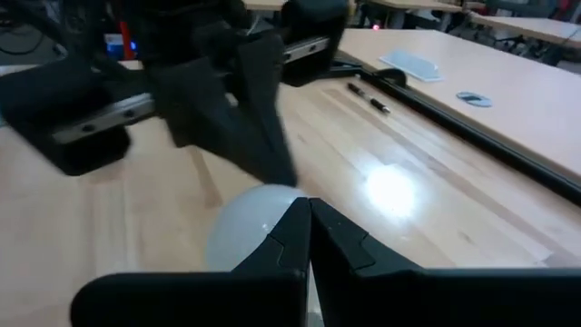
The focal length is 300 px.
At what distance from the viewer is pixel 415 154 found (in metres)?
0.44

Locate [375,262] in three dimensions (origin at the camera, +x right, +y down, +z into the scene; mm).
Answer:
(18, 21, 62)

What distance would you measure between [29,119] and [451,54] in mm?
1150

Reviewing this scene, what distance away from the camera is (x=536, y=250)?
31.1 centimetres

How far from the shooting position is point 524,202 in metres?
0.38

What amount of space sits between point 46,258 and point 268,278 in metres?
0.30

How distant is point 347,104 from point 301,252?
530 millimetres

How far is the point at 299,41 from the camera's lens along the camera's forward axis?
0.19 meters

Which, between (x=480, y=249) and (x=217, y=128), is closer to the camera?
(x=217, y=128)

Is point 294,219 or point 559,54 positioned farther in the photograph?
point 559,54

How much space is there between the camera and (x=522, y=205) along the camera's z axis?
14.60 inches

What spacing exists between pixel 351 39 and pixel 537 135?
2.106 ft

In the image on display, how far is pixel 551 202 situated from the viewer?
385 millimetres

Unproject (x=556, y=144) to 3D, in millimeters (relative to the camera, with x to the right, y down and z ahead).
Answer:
(470, -30, 514)

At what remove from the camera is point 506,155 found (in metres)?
0.45

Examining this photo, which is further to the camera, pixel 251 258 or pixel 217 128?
pixel 217 128

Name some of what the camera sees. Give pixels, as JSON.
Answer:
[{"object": "dome", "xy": [245, 226]}]

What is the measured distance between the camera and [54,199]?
30.0 centimetres
